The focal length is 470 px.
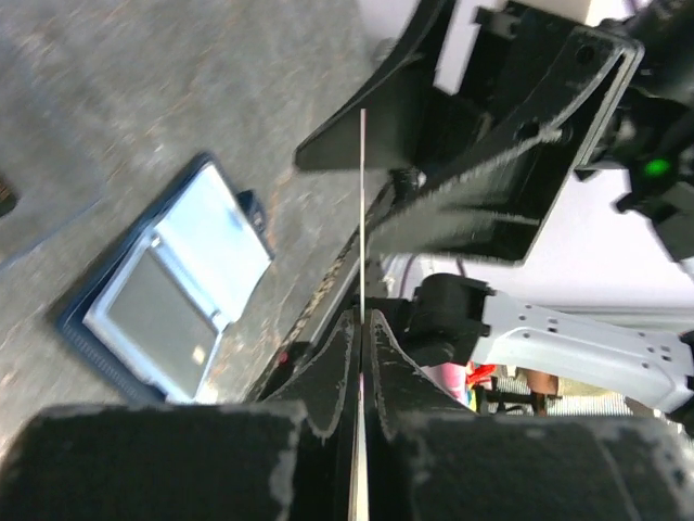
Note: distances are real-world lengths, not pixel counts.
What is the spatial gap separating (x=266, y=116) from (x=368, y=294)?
24.8 centimetres

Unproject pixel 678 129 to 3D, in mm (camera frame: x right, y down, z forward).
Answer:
(183, -72, 249)

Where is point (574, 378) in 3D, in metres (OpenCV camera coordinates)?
(0.217, 0.112, 0.436)

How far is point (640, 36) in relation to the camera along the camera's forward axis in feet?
0.740

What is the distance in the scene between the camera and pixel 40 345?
23.5 cm

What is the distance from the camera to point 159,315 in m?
0.280

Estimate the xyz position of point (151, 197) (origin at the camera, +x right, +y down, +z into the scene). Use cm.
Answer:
(-12.1, -3.9, 29.5)

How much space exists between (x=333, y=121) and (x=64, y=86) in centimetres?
14.1

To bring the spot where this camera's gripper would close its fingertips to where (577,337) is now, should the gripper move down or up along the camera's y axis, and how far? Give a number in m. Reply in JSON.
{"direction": "down", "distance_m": 0.052}

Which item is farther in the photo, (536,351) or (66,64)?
(536,351)

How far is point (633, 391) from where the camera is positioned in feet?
1.370

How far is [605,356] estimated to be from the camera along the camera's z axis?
1.360 feet

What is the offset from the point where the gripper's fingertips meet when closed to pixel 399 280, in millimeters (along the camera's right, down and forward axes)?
(70, 10, 519)

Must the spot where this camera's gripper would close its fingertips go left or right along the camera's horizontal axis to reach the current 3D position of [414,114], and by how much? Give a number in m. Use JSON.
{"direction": "right", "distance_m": 0.033}

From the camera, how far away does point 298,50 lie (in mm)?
456

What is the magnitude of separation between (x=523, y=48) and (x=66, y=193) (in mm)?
236

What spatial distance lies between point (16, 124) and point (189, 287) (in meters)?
0.126

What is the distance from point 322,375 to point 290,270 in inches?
13.58

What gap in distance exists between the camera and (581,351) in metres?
0.419

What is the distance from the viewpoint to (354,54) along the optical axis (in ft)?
1.867

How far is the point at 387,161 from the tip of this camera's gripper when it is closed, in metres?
0.144

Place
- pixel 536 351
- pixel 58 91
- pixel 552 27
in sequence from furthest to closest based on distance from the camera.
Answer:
pixel 536 351 → pixel 58 91 → pixel 552 27

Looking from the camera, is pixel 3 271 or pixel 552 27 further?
pixel 3 271

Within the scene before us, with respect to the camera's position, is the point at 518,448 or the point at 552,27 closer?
the point at 518,448

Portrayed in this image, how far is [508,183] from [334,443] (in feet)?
0.596

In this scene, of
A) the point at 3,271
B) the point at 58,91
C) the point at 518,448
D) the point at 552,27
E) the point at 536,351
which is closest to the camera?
the point at 518,448

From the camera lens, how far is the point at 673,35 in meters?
0.216
